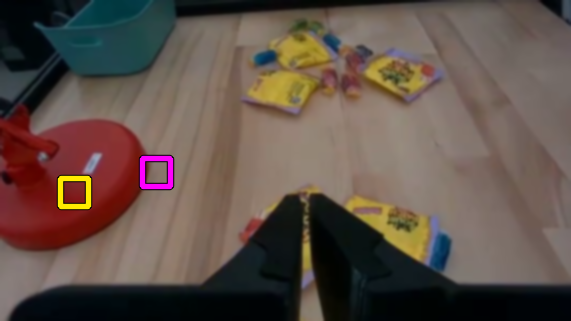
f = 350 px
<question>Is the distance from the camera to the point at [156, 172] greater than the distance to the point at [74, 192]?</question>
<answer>Yes.</answer>
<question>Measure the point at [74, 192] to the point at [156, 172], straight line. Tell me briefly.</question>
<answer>Looks like 0.075 m.</answer>
